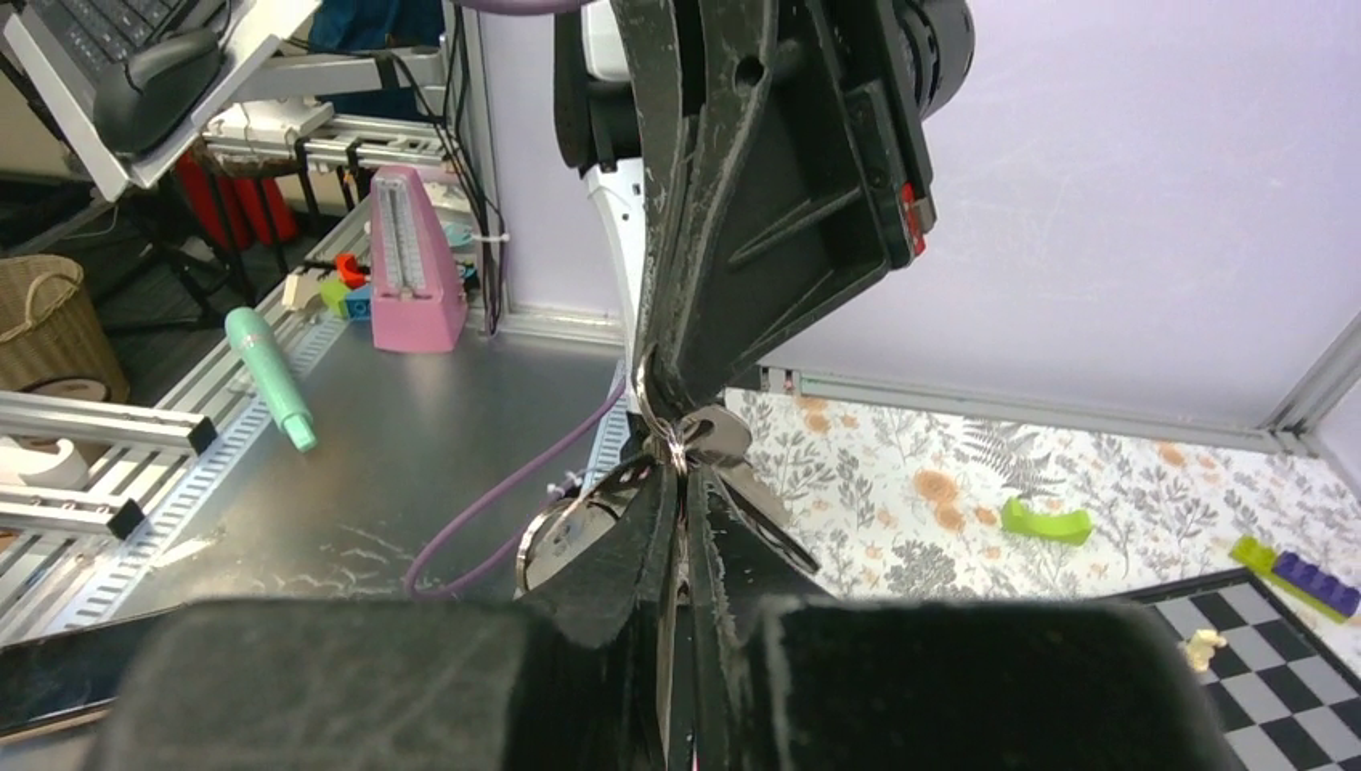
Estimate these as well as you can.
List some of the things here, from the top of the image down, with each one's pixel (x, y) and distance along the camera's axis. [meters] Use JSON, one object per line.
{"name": "black computer mouse", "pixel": [138, 101], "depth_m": 0.451}
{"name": "green plastic toy", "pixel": [333, 291], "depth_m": 0.860}
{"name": "blue toy block", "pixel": [357, 304], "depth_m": 0.836}
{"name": "pink metronome", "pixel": [419, 304], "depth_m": 0.780}
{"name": "wicker basket", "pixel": [50, 328], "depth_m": 1.584}
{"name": "mint green marker", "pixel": [247, 333], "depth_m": 0.755}
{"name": "green plastic toy", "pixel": [1074, 527], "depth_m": 0.671}
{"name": "purple and green block", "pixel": [1324, 593], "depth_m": 0.626}
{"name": "cream chess piece", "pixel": [1199, 651], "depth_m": 0.554}
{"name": "black smartphone", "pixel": [71, 678], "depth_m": 0.490}
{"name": "black and white chessboard", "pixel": [1284, 701], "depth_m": 0.540}

